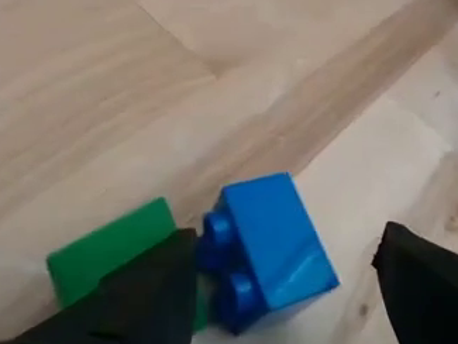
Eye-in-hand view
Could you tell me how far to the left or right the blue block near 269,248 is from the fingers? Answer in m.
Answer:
0.004 meters left.
